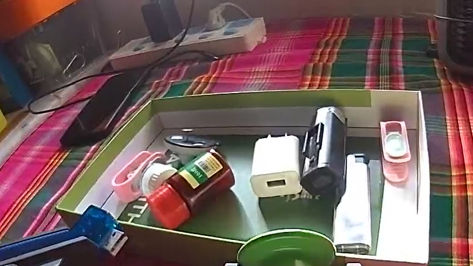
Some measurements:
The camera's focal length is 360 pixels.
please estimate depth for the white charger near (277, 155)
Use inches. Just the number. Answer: 9.5
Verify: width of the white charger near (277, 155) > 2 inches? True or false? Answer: False.
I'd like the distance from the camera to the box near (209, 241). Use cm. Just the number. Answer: 17.9
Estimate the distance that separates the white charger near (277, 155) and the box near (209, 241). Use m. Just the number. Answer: 0.085
